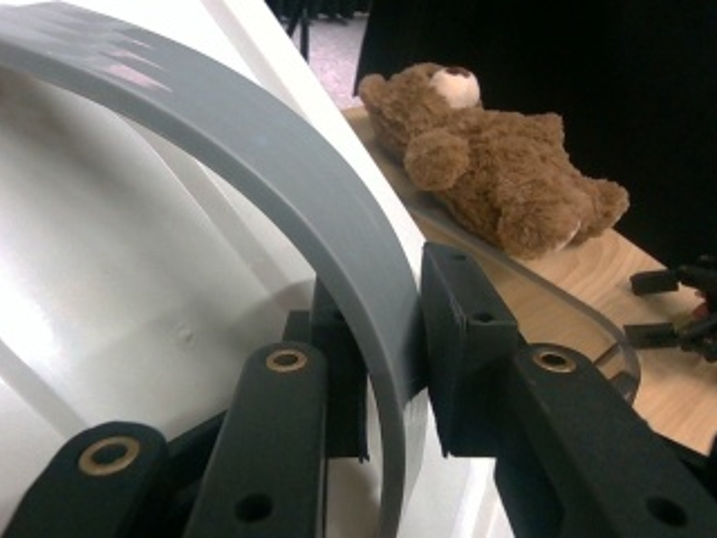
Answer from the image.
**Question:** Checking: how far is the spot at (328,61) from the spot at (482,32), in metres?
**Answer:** 0.92 m

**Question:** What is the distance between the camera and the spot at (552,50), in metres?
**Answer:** 1.34 m

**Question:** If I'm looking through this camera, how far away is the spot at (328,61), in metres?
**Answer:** 2.21 m

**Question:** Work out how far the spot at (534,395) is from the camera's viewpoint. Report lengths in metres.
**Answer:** 0.07 m

